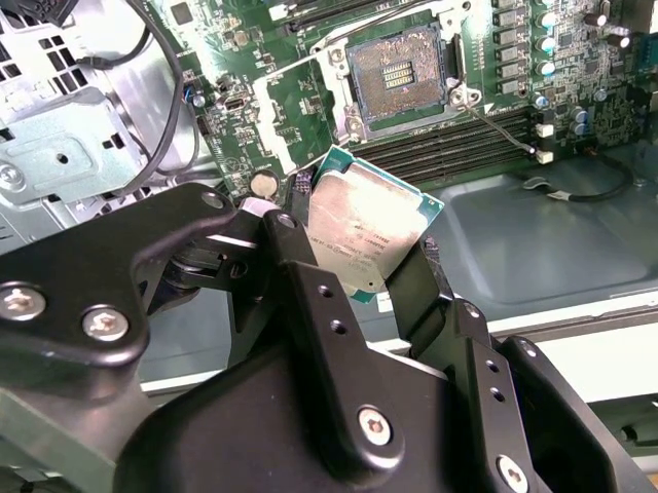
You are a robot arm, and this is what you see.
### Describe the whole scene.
A black gripper holds a square metal-topped chip with a green edge above an open computer case. Behind it is a green circuit board with an open socket, long dark slots and many small components. Metal panels and dark cables can be seen at the left.

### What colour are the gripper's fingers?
Black

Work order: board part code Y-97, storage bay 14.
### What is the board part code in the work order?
The board part code is Y-97.

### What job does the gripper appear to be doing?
It seems to be installing or removing a computer processor.

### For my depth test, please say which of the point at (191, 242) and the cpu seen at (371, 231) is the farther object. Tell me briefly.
The cpu seen at (371, 231), by depth.

